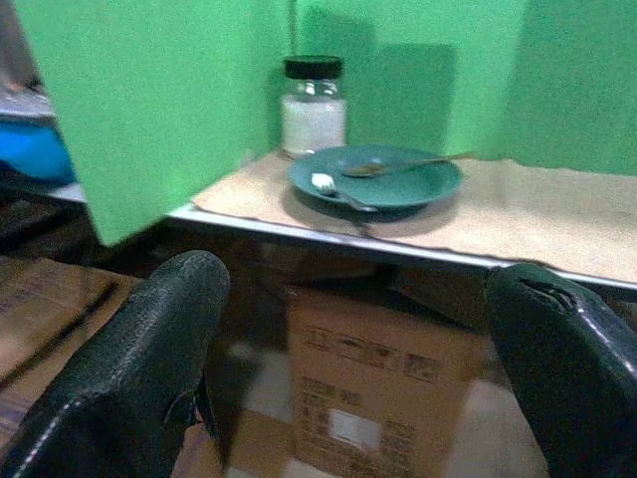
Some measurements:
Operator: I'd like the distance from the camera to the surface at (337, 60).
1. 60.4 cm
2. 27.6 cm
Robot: 1
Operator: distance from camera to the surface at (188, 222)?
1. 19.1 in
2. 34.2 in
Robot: 1
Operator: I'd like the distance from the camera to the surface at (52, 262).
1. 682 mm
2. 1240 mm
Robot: 1
